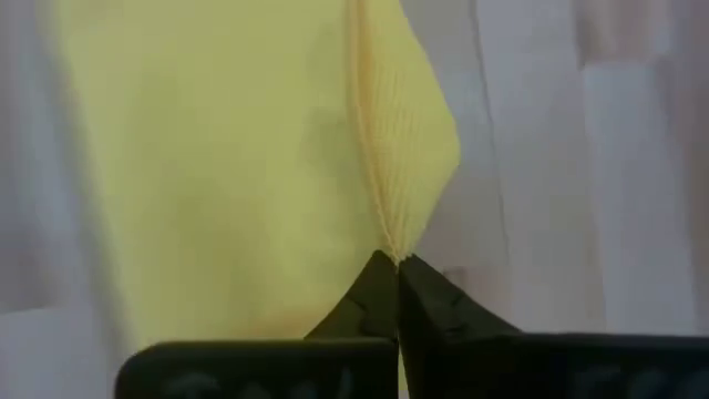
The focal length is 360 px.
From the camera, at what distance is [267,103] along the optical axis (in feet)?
0.457

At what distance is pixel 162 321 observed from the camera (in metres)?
0.143

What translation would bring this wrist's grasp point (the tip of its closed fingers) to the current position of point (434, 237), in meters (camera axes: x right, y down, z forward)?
(0.023, -0.003, 0.042)

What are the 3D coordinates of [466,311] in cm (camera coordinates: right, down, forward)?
(2.1, 2.1, 6.7)

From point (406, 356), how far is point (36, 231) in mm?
148

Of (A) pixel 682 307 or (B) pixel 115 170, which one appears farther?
(A) pixel 682 307

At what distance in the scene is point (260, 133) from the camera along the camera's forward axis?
5.51 inches

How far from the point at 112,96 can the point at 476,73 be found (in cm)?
14.5

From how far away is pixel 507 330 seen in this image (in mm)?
60

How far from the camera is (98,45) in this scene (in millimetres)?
135

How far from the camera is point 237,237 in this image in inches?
5.60

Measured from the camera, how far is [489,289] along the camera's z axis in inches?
6.10

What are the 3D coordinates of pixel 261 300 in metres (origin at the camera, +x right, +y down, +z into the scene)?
(-0.038, 0.040, 0.144)

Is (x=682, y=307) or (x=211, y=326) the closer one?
(x=211, y=326)

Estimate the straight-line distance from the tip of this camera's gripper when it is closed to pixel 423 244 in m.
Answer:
0.046

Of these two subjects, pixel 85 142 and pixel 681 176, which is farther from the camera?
pixel 681 176

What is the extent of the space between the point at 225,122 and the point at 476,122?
0.334 feet

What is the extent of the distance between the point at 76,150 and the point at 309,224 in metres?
0.094

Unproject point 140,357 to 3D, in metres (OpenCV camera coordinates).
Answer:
(-0.021, 0.015, 0.035)

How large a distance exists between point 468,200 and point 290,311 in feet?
0.284

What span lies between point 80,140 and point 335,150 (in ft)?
0.323

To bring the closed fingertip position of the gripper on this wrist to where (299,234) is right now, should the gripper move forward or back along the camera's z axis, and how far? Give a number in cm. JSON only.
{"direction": "forward", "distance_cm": 3.4}

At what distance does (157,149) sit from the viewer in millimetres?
138

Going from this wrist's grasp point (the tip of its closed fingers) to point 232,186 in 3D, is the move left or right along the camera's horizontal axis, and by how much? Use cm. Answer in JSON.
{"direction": "left", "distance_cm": 5.9}

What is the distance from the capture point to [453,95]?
0.486ft
